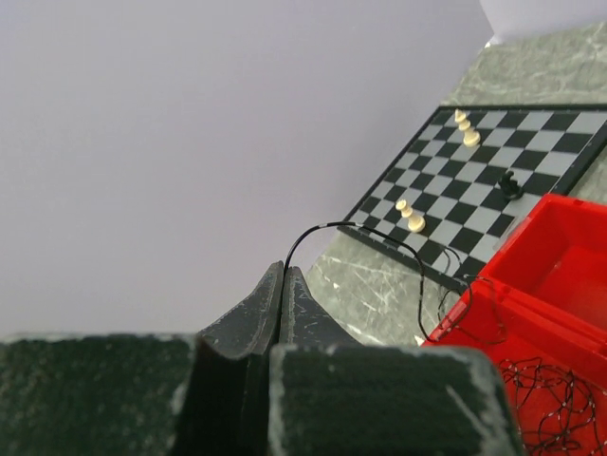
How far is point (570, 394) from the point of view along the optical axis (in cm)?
33.0

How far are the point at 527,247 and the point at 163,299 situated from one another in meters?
0.514

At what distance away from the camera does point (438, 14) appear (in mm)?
710

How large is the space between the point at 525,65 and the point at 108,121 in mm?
698

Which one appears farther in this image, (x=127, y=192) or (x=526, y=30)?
(x=526, y=30)

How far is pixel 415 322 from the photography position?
48.5 centimetres

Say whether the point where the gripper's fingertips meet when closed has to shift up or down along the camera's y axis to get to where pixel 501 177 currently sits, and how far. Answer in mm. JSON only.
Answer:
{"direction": "up", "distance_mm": 85}

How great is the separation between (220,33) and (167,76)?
102 mm

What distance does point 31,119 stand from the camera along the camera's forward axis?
0.466 meters

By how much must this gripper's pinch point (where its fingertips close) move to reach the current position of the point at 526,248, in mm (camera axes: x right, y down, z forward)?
(239, 1, 233)

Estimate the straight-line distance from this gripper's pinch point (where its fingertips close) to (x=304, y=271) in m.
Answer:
0.555

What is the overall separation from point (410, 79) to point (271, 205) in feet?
1.207

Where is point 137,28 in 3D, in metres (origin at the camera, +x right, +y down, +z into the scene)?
(-0.223, -0.271, 0.495)

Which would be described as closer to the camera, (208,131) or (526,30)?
(208,131)

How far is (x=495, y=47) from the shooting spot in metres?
0.752

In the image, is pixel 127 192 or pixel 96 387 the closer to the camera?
pixel 96 387

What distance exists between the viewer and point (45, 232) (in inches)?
19.76

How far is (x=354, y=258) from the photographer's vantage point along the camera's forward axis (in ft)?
2.096

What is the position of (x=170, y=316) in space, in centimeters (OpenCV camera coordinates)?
(-21.7, 14.2, 60.8)

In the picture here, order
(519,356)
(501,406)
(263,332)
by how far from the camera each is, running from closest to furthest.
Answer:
(501,406) < (263,332) < (519,356)

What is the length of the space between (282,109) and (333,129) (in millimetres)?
104

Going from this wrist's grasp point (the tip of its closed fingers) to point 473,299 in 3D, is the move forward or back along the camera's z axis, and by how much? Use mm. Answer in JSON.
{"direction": "forward", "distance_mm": 219}

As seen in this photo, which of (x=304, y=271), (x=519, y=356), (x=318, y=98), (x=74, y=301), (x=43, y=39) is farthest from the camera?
(x=304, y=271)

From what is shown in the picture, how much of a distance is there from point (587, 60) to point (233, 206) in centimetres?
59.9

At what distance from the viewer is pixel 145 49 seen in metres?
0.505

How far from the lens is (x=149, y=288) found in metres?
0.582

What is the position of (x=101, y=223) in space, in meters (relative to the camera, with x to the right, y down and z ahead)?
(-0.289, -0.010, 0.530)
